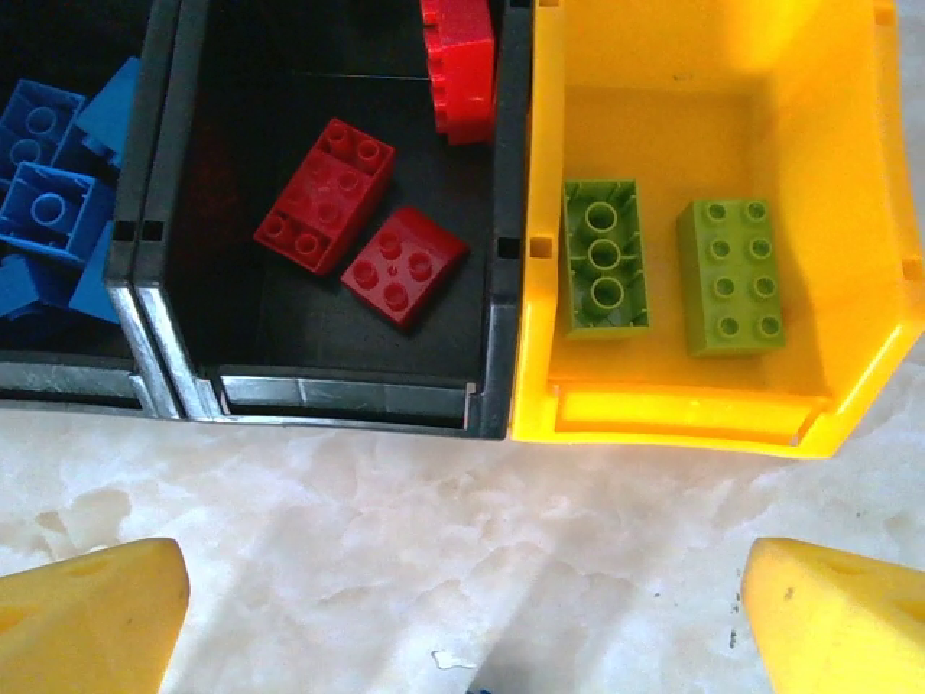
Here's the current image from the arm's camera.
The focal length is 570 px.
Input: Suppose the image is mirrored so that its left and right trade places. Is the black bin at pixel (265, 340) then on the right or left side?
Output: right
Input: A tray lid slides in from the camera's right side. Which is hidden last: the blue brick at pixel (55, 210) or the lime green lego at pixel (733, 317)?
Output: the blue brick
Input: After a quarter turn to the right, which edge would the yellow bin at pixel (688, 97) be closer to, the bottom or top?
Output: bottom
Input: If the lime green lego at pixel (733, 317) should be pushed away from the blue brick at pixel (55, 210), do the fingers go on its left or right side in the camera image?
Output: left
